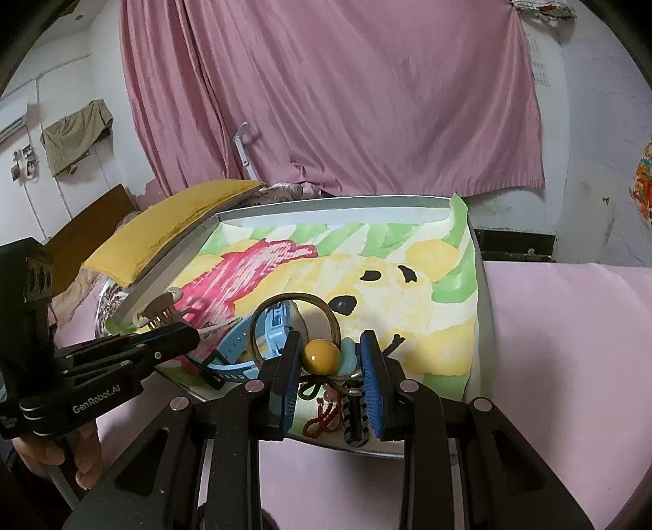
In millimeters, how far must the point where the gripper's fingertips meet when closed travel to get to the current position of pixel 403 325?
66

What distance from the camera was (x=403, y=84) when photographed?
80.9cm

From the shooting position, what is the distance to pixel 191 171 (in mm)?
1492

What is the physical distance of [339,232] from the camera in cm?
28.8

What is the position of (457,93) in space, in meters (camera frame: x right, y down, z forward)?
(0.551, -0.778, 0.752)

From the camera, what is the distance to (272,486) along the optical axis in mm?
102

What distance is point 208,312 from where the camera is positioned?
22.8 cm

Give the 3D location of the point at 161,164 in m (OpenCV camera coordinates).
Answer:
(-1.290, -0.855, 1.488)

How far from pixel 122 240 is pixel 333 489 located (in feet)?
2.442

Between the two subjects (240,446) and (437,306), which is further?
(437,306)

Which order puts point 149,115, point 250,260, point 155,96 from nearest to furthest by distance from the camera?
point 250,260 < point 155,96 < point 149,115

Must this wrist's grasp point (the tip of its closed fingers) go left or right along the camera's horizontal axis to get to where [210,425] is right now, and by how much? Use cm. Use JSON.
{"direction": "left", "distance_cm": 3.8}

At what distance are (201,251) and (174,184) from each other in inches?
69.72

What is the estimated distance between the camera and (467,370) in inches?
4.91

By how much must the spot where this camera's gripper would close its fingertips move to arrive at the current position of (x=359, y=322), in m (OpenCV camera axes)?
(0.022, -0.002, 0.052)

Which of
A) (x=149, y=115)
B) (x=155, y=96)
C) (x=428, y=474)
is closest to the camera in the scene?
(x=428, y=474)

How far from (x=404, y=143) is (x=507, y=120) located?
533 mm

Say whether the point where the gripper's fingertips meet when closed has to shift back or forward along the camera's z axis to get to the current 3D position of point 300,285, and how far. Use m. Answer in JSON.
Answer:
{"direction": "forward", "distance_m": 0.099}

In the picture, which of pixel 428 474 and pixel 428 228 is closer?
pixel 428 474

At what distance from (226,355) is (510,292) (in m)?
0.222

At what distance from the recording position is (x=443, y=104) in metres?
0.811

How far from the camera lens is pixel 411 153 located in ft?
3.393

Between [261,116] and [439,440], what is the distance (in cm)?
146.1

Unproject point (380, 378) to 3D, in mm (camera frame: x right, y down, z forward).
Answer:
(18, 36, 80)

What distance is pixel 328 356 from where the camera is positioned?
0.105 meters

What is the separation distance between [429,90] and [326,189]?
29.38 inches

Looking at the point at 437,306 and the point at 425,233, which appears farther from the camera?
the point at 425,233
